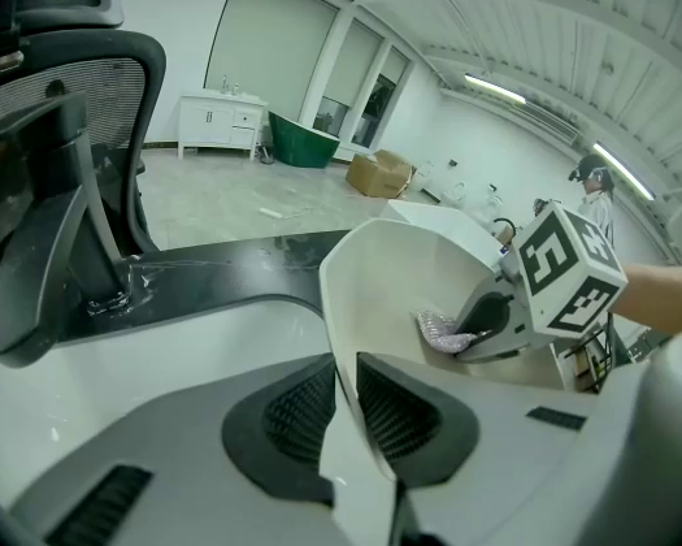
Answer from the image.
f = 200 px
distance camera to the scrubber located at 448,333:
230 mm.
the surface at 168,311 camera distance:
156 mm.
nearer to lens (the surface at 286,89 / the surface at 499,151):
The surface at 286,89.
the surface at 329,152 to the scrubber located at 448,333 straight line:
3173 mm.
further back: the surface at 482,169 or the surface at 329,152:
The surface at 482,169.
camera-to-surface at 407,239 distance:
242 mm.
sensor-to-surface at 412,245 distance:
248 mm.
